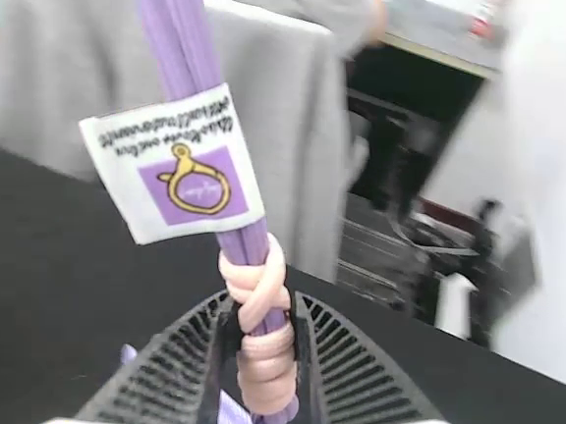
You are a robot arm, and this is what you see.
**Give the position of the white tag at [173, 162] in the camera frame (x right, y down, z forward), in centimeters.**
[-2.5, -1.3, 9.4]

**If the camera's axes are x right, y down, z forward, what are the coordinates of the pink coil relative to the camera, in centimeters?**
[-0.8, 4.0, 12.7]

